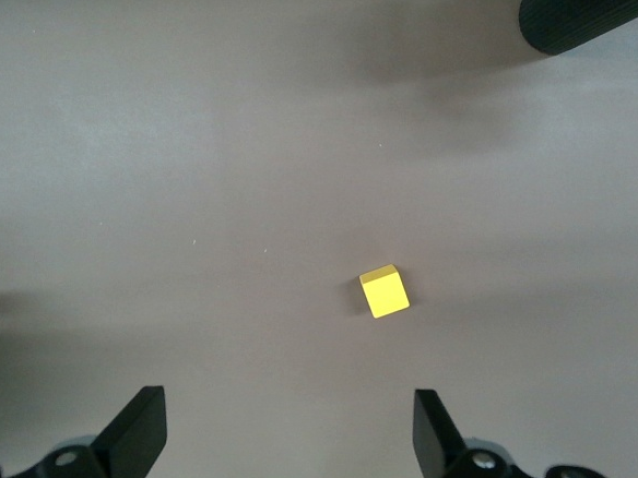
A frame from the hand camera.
[request] Compute the depth of the spot at (148, 158) in camera coordinates. Report lengths in mm.
[reply] 566 millimeters.
[request] In this picture, how far from the camera is the block located at (385, 291) in mm?
[reply] 545 millimeters.
[request] Next, the distance between the block located at (385, 291) and the spot at (589, 282). Report lengths in mm.
[reply] 294 millimeters.
